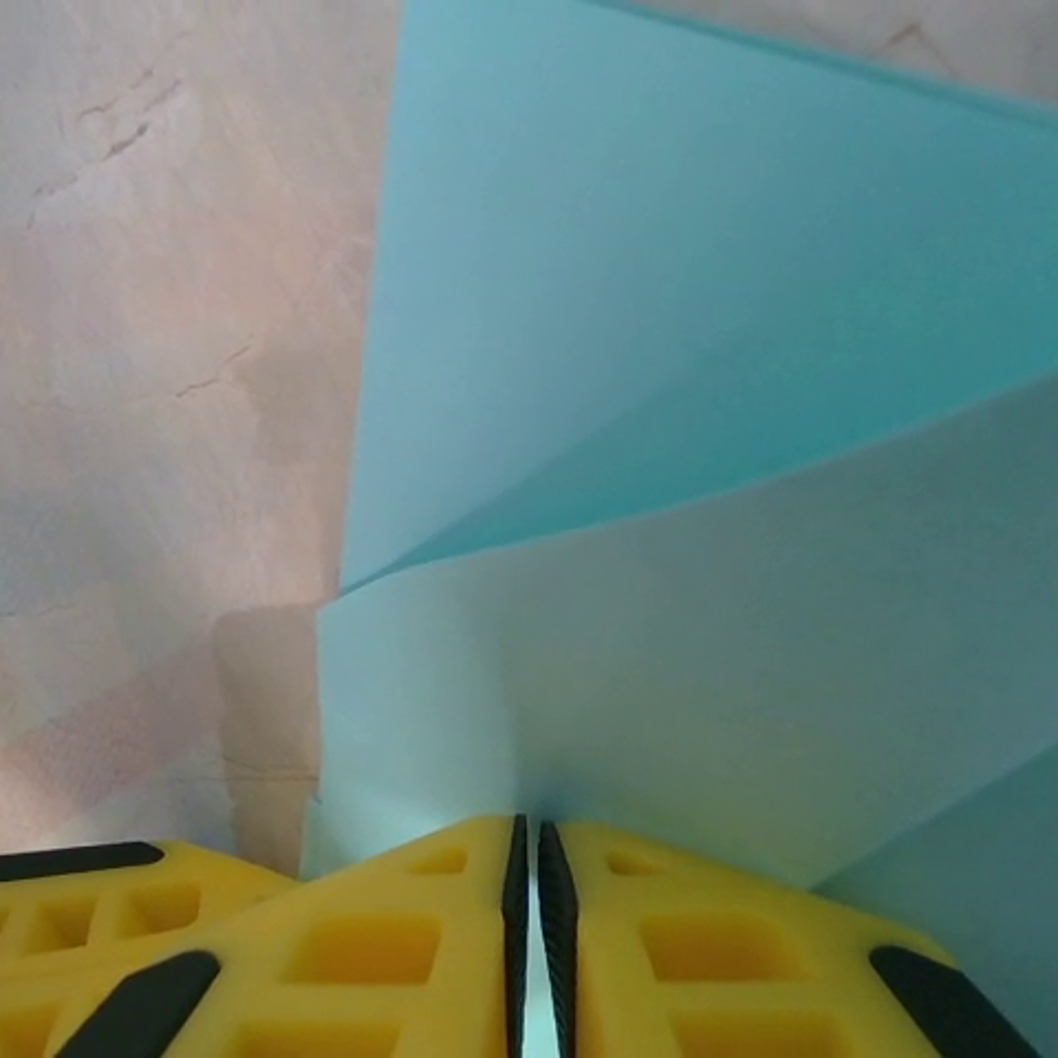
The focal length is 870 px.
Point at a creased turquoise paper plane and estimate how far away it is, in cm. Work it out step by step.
Pixel: (799, 468)
Opposite edges: (775, 870), (886, 73)
Size in pixels = sqrt((886 - 775)^2 + (870 - 73)^2) = 805 px
True size: about 6.1 cm
Distance from the camera = focal length * true size / size in pixels = 870 * 6.1 / 805 = 6.6 cm
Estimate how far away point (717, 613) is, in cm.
7.0
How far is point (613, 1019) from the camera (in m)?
0.055
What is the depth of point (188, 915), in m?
0.119
